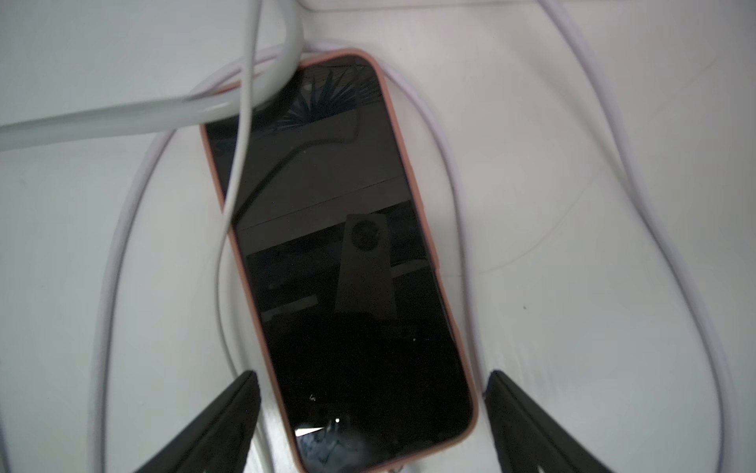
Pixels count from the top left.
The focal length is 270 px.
**Question:** What's the distance from the claw tips to the phone at pixel (360, 340)?
**Answer:** approx 0.015 m

